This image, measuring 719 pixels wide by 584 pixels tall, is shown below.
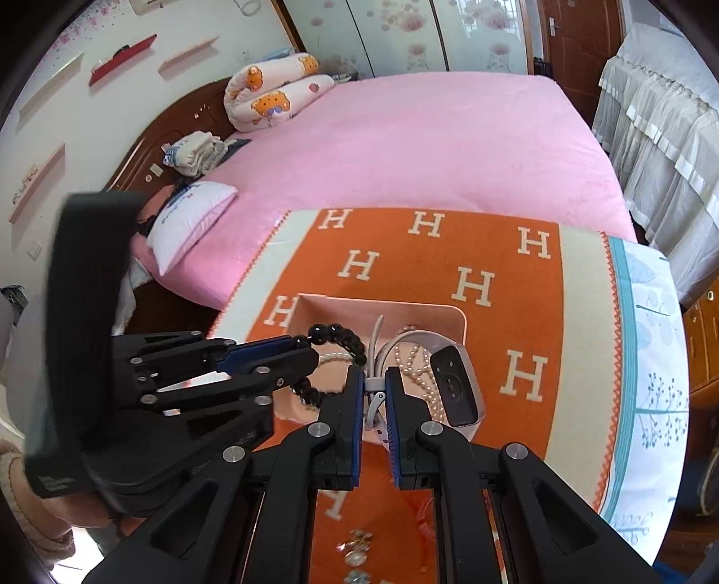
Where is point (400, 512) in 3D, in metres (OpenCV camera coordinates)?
(0.027, 0.185, 0.201)

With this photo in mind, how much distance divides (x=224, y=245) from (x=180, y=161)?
0.938 m

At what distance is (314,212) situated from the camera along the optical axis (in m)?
0.454

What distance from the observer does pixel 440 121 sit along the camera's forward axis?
31.53 inches

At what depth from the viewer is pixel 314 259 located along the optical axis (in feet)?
1.284

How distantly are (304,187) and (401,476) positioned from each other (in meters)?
0.843

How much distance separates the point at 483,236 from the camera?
328 millimetres

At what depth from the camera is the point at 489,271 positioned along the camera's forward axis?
0.301 metres

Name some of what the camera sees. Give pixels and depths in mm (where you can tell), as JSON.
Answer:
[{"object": "curtain", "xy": [652, 135]}, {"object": "smartwatch", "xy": [456, 389], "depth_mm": 145}, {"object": "pink bed", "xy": [427, 148], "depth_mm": 708}, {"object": "bracelet", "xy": [342, 339]}]

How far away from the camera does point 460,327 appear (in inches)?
9.64

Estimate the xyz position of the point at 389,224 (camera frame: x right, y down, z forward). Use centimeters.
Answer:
(2.6, -12.1, 38.4)

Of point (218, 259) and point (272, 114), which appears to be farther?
point (272, 114)

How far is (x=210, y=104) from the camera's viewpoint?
49.34 inches

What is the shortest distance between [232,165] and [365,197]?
3.116ft

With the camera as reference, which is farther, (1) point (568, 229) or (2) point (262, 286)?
(2) point (262, 286)

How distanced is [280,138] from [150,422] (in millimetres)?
1437

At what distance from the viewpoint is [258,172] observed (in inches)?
37.75

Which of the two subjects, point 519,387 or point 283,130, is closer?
point 519,387
